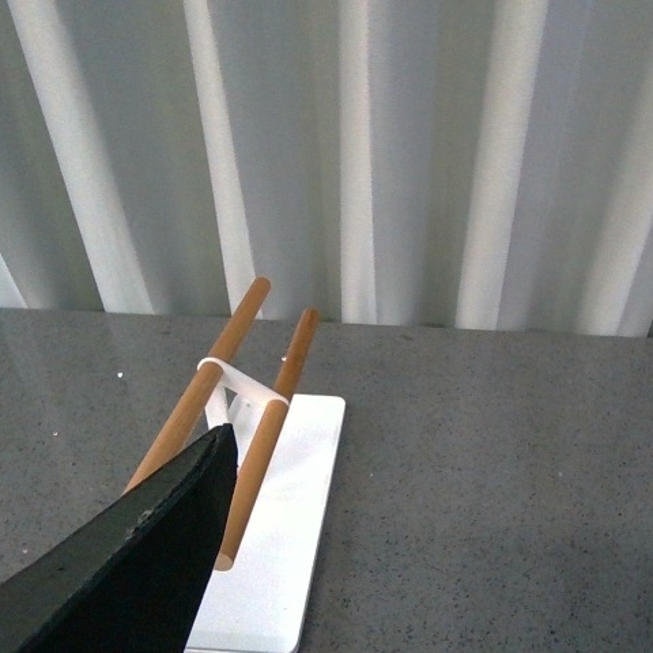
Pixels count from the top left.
Measured from the fingertips, the white stand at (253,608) is 32.3 cm away.
